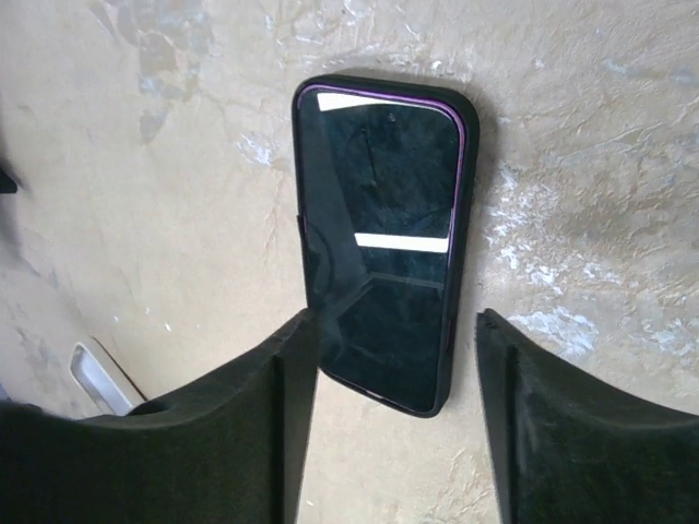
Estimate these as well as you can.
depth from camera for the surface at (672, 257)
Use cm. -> 14.2 cm.
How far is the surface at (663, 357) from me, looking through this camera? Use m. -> 0.156 m.
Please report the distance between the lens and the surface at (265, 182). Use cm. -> 23.6 cm.
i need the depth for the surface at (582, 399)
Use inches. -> 2.9 in.
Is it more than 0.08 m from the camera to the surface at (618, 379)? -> Yes.
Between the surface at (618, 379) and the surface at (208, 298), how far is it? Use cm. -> 23.7 cm.
